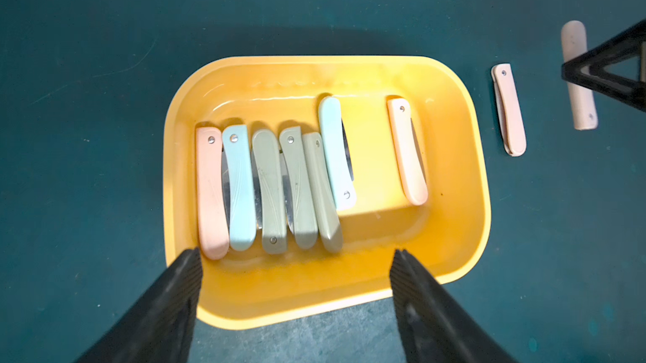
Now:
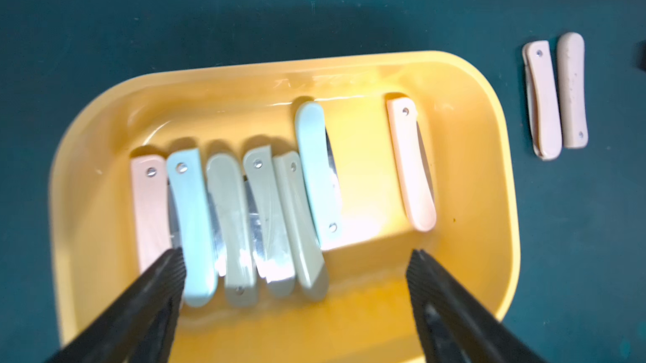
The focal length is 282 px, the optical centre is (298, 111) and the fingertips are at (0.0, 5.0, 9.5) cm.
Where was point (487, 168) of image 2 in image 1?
[464, 147]
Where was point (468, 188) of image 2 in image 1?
[451, 166]
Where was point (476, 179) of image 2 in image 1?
[456, 158]
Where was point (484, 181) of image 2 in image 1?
[463, 157]
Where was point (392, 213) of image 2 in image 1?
[393, 190]
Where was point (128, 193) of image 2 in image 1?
[194, 155]
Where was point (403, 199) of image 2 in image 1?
[401, 179]
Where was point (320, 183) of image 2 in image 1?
[337, 158]
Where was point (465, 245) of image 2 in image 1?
[449, 212]
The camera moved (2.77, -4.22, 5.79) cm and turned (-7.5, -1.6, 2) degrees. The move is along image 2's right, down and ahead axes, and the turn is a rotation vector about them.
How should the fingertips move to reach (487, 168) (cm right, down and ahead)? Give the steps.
In image 1: (464, 147)
Lens distortion: small
Corrected for the turn = (464, 147) rotated by (7.5, 1.6, -2) degrees = (474, 104)
Shift in y = 104 − 168 = -64 px
Pixels from centre = 104 − 111 = -7 px
Depth = (focal length × move down − pixels from centre × move ahead) ÷ shift = (282 × (-4.22) − (-7) × 5.79) ÷ (-64) = (-1190.04 − (-40.53)) ÷ (-64) = -1149.51 ÷ (-64) = 18.0 cm
Right of the camera = (x − centre x) × depth ÷ focal length = (487 − 298) × 18.0 ÷ 282 = 12.1 cm
Down from the camera = (y − centre y) × depth ÷ focal length = (168 − 111) × 18.0 ÷ 282 = 3.6 cm
From the fingertips = (right, down, depth) − fingertips = (12.1, 3.6, 18.0) − (0.0, 5.0, 9.5) = (12.1, -1.4, 8.5) cm
Between the fingers? no
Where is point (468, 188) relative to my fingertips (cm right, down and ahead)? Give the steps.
In image 1: (451, 166)
Lens distortion: small
Corrected for the turn = (451, 166) rotated by (7.5, 1.6, -2) degrees = (460, 124)
Shift in y = 124 − 188 = -64 px
Pixels from centre = 124 − 111 = 13 px
Depth = (focal length × move down − pixels from centre × move ahead) ÷ shift = (282 × (-4.22) − 13 × 5.79) ÷ (-64) = (-1190.04 − 75.27) ÷ (-64) = -1265.31 ÷ (-64) = 19.8 cm
Right of the camera ≈ 11.9 cm
Down from the camera ≈ 5.1 cm
From the fingertips = (right, down, depth) − fingertips = (11.9, 5.1, 19.8) − (0.0, 5.0, 9.5) = (11.9, 0.1, 10.3) cm
Between the fingers? no
